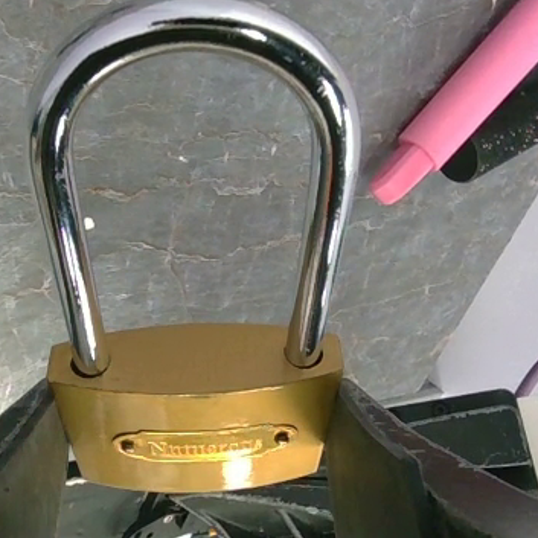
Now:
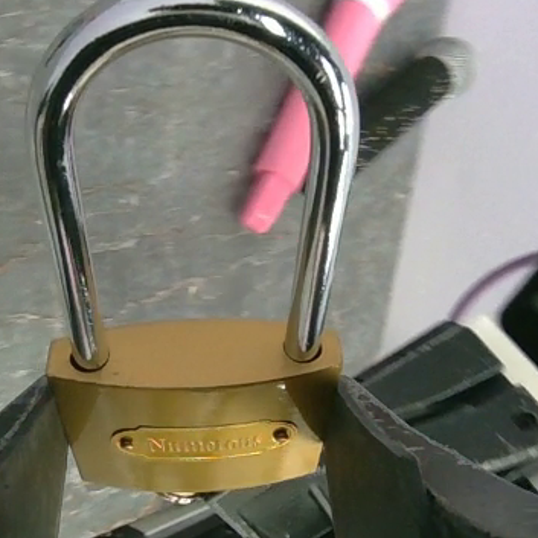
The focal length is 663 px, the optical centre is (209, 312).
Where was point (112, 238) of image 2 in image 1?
[241, 183]
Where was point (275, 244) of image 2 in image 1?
[393, 212]
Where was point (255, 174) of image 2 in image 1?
[398, 142]
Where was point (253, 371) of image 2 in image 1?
moved
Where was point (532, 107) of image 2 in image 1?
out of view
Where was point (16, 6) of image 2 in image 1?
out of view
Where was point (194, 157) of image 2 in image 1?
hidden
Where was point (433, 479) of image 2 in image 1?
on the gripper
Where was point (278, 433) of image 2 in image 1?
moved
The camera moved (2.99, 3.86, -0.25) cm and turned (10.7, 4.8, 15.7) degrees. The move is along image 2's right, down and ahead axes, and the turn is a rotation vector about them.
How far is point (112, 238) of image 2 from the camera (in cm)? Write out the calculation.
Match in image 1: (241, 183)
Lens distortion: small
Corrected for the turn = (241, 183) rotated by (-10.7, -4.8, -15.7) degrees = (167, 311)
Shift in y = 311 - 238 = 73 px
Pixels from centre = 311 - 312 = -1 px
Depth = (focal length · move down - pixels from centre · move ahead) / shift = (663 · 3.86 - (-1) · (-0.25)) / 73 = (2559.18 - 0.25) / 73 = 2558.93 / 73 = 35.1 cm
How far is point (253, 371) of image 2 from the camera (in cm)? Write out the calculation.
Match in image 1: it moved, so can't triangulate
Depth by eye ≈ 12.5 cm
